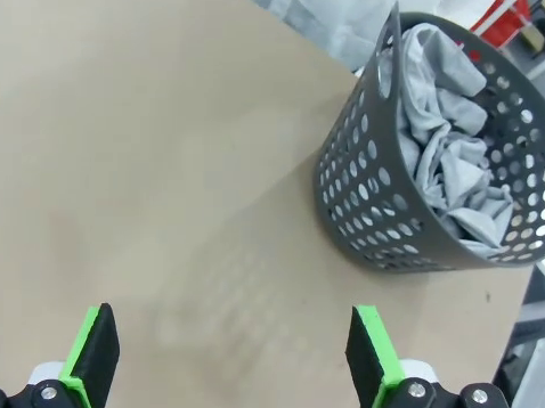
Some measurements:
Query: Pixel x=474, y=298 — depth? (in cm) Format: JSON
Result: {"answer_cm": 51.0}
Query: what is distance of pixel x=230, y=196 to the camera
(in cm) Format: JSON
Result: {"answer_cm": 44.9}
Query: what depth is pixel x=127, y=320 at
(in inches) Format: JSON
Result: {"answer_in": 14.9}
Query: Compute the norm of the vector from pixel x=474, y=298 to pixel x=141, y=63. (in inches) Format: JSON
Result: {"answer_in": 20.8}
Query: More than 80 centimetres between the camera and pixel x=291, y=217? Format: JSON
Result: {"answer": false}
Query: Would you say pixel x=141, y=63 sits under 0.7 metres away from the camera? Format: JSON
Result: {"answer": true}
